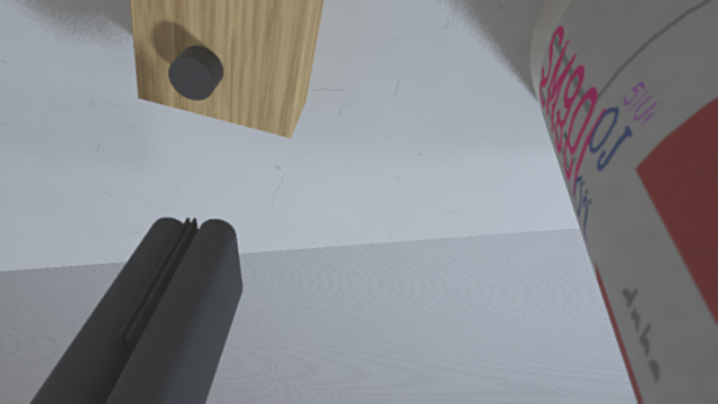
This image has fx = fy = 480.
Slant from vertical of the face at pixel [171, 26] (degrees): 90
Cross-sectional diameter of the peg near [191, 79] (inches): 0.4
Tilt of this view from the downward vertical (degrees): 41
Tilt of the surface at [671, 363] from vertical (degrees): 0
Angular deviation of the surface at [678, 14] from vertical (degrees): 0
